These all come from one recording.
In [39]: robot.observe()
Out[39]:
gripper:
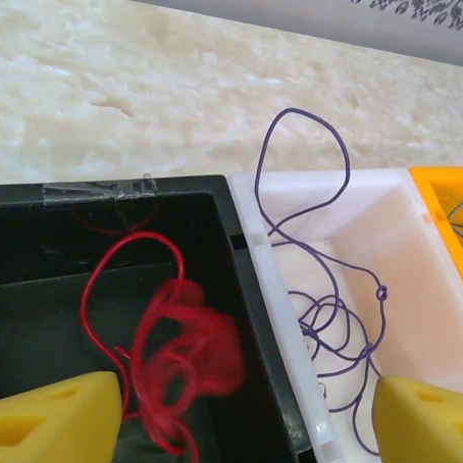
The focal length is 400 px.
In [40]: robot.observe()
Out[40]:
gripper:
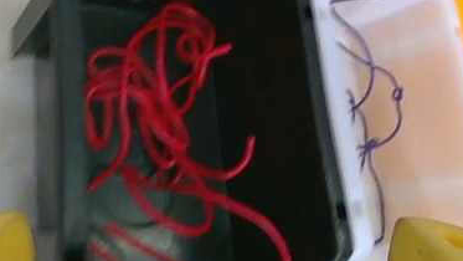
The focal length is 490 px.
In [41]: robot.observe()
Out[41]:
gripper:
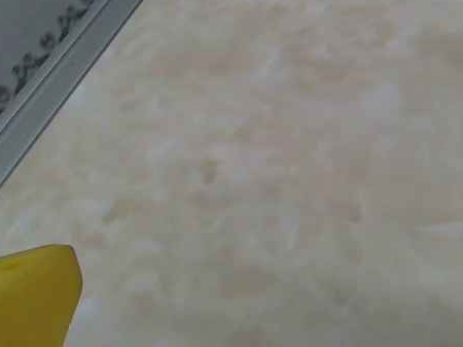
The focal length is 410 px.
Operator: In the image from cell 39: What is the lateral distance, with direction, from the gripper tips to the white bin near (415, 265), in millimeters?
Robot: 98mm to the right
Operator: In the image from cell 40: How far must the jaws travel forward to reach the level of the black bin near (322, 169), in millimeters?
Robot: 98mm
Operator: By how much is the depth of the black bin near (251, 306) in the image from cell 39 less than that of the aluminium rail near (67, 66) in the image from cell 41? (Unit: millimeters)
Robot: 137mm
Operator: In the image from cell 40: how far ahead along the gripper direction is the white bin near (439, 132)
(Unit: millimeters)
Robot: 175mm
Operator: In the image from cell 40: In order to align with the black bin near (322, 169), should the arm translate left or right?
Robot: right
